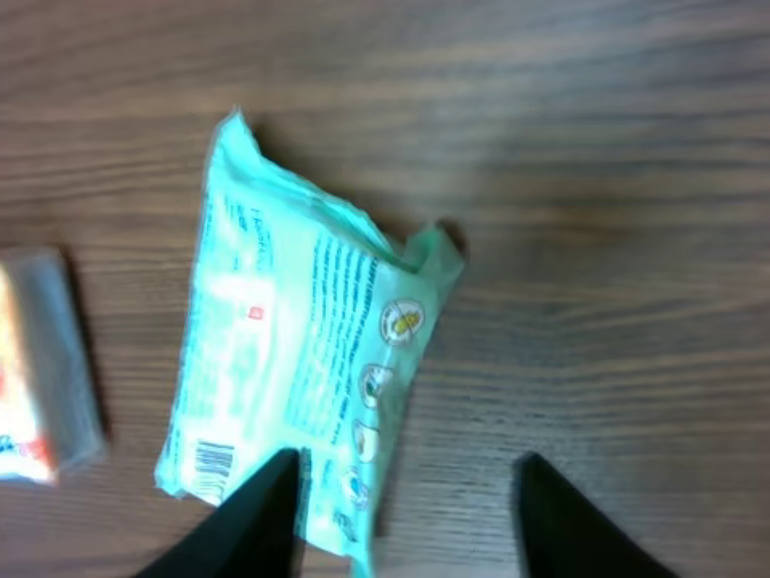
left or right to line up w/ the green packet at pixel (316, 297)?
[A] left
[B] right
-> [A]
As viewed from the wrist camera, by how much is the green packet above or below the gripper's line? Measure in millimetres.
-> up: 14 millimeters
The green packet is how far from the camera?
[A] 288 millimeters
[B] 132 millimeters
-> [B]
